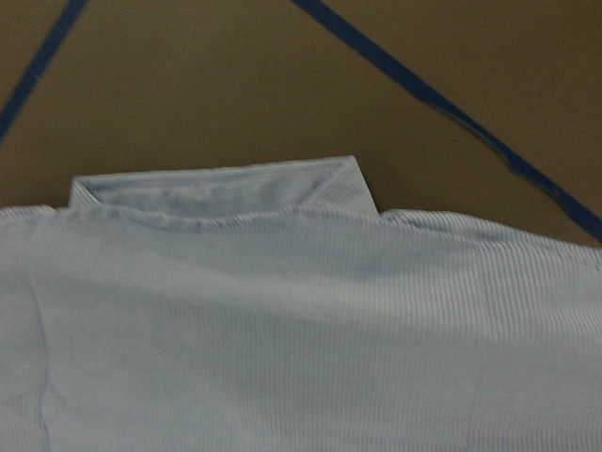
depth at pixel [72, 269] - 0.257 m
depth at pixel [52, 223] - 0.254 m
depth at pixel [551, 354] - 0.240 m
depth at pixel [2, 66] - 0.261 m
